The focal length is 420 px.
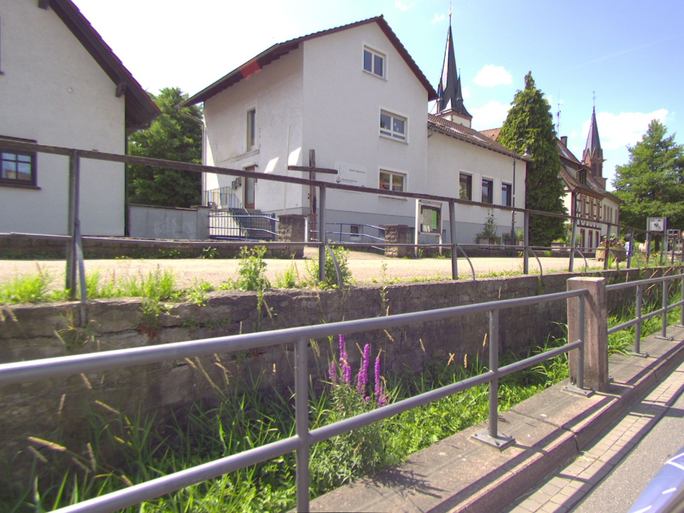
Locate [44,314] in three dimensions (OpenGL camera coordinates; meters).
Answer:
(-1.72, -0.32, -2.45)

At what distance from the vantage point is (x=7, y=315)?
2351 millimetres

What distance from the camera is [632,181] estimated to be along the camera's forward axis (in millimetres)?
47804

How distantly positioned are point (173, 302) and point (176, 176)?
3004cm

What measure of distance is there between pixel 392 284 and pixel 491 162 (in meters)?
25.0

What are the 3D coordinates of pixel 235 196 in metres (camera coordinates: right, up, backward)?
(-5.20, 2.82, -20.66)

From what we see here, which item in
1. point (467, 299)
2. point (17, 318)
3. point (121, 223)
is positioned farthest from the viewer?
point (121, 223)

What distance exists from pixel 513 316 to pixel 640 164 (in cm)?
5390

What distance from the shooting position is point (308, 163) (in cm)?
1682

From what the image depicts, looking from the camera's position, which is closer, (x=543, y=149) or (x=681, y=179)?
(x=543, y=149)

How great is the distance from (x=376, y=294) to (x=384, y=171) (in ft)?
54.3

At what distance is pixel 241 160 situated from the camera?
20.2 metres

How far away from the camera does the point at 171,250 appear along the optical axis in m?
8.10

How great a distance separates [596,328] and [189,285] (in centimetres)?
622

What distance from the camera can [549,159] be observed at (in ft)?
100

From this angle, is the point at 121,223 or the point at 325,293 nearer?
the point at 325,293

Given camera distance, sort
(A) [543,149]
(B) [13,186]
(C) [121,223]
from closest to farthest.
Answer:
1. (B) [13,186]
2. (C) [121,223]
3. (A) [543,149]

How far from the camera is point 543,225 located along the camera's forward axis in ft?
101

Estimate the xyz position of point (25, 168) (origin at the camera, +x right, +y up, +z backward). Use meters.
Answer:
(-7.91, 2.12, -10.54)

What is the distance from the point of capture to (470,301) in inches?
200

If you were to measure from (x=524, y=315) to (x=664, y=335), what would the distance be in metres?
2.97

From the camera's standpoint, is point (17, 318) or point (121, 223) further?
point (121, 223)

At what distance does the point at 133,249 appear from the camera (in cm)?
761
